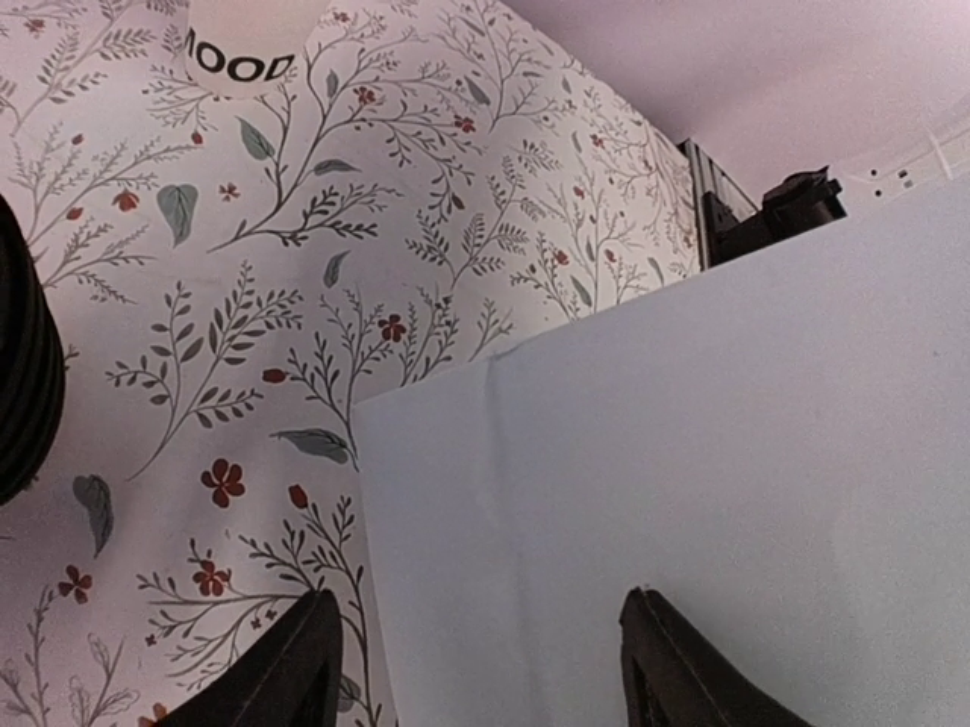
Say the move that gets the fingers lined up with the white cup. Use cm. Count right and up as positive. Answer: [-11.5, 13.7]
how far do I still have to push forward to be even with the white cup
Use cm. Answer: 18.4
